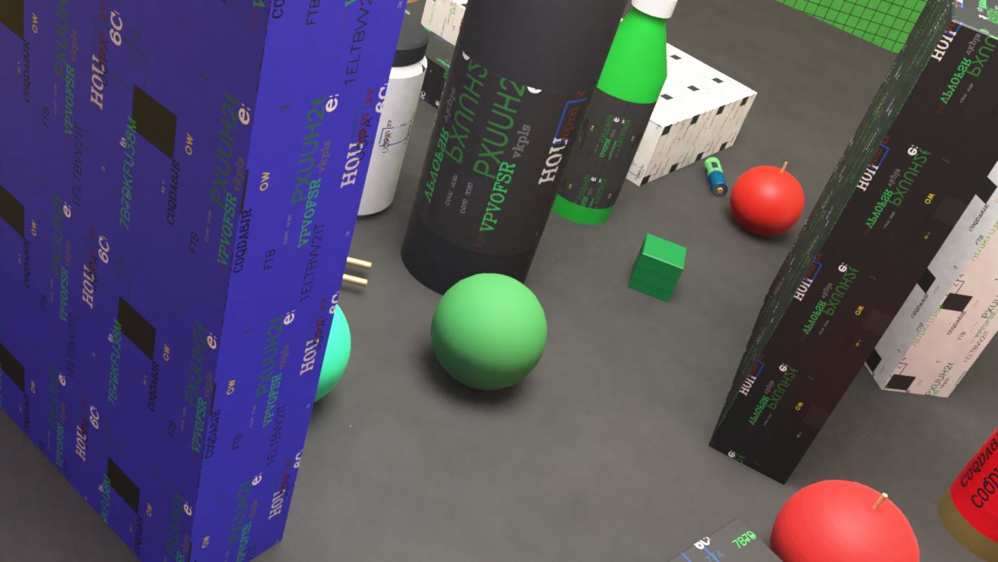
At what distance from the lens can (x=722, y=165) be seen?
36.01 inches

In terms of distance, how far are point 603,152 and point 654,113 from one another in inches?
4.82

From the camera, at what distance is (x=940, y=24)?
1.511 ft

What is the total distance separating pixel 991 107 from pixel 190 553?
39.5 centimetres

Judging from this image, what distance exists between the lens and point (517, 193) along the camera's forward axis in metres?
0.578

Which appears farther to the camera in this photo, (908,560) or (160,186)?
(908,560)

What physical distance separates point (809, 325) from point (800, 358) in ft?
0.070

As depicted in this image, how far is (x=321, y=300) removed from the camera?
0.349 m

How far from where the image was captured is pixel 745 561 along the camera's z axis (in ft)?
1.468

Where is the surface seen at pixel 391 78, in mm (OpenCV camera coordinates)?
(-67, -127, 602)

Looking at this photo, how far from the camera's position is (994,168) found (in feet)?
1.980

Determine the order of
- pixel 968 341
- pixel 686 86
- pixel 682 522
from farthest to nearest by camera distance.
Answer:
pixel 686 86
pixel 968 341
pixel 682 522

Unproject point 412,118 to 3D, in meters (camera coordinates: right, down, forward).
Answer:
(-0.058, -0.110, 0.644)

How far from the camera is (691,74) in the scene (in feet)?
3.002

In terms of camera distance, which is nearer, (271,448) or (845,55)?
(271,448)

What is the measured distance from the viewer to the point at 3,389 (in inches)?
17.44

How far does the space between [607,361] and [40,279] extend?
1.138 feet

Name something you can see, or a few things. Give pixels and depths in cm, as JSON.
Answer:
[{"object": "ball", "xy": [488, 331], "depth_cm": 51.6}, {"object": "bottle", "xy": [616, 115], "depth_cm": 69.6}]
